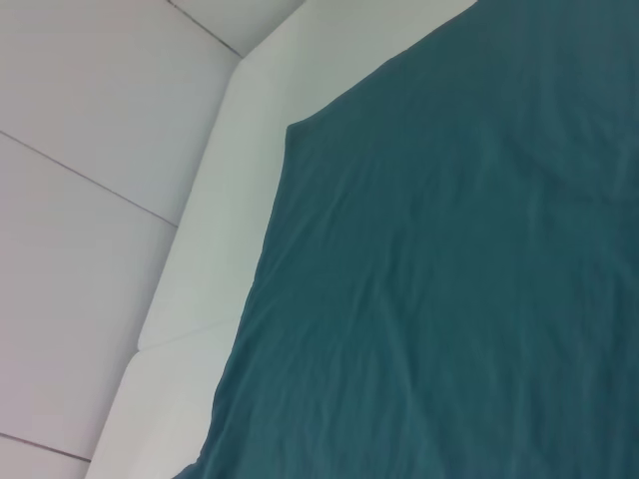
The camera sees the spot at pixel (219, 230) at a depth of 856 mm.
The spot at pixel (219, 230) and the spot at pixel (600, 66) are 559 mm apart.
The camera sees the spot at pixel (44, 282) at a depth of 858 mm.
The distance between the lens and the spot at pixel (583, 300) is 348 mm.
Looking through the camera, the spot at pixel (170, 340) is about 802 mm away.
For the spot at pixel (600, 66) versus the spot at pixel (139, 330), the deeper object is the spot at pixel (139, 330).
